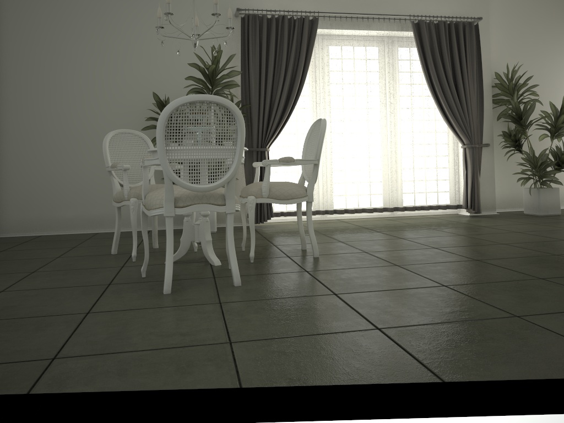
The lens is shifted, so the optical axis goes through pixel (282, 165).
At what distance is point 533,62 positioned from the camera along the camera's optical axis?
23.7ft

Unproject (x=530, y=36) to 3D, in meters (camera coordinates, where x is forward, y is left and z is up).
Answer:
(7.23, -3.69, 1.92)

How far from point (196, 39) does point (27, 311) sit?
216cm

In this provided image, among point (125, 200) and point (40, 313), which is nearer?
point (40, 313)

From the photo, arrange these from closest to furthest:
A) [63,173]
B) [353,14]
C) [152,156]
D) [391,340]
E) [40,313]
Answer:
[391,340]
[40,313]
[152,156]
[63,173]
[353,14]

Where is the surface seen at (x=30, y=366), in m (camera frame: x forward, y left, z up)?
(1.63, 0.84, -0.67)

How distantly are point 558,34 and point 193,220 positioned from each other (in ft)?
20.9

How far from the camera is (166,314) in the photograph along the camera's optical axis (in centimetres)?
221

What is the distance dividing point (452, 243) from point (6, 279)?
336 cm

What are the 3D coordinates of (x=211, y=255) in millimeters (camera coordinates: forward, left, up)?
(3457, 499, -638)

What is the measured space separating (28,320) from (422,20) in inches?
225

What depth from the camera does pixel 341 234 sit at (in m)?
4.90

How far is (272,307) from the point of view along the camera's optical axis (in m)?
2.29

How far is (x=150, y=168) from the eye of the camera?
171 inches

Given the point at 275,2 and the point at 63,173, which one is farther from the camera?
the point at 275,2

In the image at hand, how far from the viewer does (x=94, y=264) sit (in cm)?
357

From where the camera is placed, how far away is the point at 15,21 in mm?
5632

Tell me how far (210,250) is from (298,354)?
1895 millimetres

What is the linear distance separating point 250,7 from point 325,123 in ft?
10.1

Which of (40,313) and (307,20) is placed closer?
(40,313)

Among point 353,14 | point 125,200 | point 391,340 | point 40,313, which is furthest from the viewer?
point 353,14

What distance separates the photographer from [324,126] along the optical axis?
12.0 feet

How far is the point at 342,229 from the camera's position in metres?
5.38
